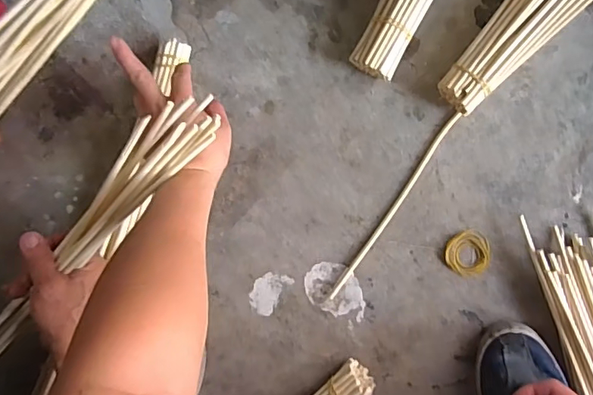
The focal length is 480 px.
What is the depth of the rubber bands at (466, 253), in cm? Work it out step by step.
Opposite edges: (442, 253), (491, 253)
Actual size ≈ 6.0 cm
Size in the image = 491 - 442 = 49 px
Distance = focal length * actual size / size in the image = 480 * 6.0 / 49 = 58.8 cm
